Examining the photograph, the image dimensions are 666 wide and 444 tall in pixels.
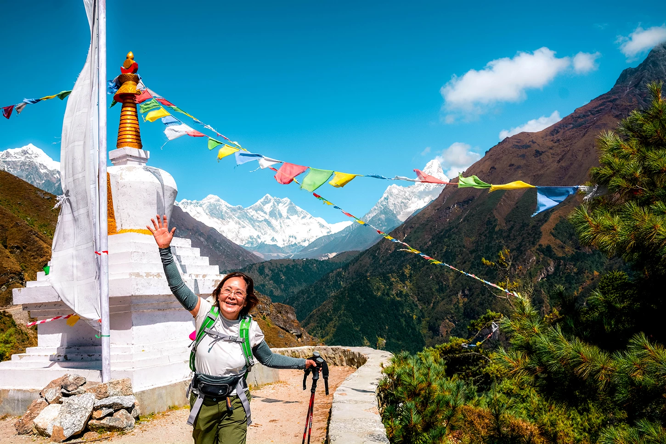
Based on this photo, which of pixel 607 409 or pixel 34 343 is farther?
pixel 34 343

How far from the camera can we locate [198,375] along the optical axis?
11.9 feet

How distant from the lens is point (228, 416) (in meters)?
3.62

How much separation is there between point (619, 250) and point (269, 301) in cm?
3293

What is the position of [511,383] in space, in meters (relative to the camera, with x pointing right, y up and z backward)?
(4.48, -4.03, -11.27)

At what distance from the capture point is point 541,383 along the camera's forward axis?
5.64m

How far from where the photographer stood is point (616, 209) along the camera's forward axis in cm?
607

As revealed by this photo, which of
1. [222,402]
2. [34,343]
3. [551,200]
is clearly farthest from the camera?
[34,343]

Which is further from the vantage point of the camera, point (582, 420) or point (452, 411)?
point (582, 420)

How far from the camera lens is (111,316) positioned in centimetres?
841

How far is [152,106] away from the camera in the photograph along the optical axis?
998cm

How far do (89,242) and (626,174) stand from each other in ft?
26.4

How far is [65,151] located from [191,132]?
246 cm

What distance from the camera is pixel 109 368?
7.25 m

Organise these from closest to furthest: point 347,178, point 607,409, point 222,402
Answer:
point 222,402 → point 607,409 → point 347,178

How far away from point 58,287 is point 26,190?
163 feet

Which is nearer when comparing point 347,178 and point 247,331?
point 247,331

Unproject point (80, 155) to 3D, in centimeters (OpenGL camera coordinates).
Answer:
(-427, 112, -761)

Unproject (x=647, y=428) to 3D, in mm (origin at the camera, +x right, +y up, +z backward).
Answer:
(3128, -2053, -4477)

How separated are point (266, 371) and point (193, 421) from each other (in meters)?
7.16

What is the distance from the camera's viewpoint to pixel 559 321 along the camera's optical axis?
6.77 metres

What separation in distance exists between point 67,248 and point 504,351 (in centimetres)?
717

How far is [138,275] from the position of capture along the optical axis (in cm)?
846
